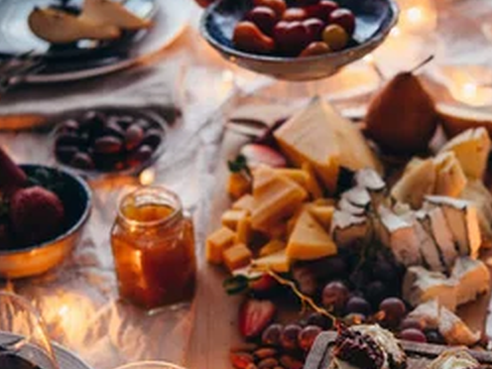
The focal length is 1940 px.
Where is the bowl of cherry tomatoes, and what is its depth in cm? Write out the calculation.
Position in the image: (298, 28)
Edge pixels: (203, 34), (397, 20)
Span in pixels = √((397 − 203)² + (34 − 20)²) = 195 px
Real span ≈ 16.6 cm
Distance = focal length × real span / span in pixels = 1940 × 16.6 / 195 = 165.1 cm
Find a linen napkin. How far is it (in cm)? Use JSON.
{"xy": [62, 98], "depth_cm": 176.6}
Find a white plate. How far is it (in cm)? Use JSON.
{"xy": [94, 68], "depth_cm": 178.6}
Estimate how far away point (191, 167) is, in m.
1.706
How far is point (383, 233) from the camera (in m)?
1.536
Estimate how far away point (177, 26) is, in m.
1.853
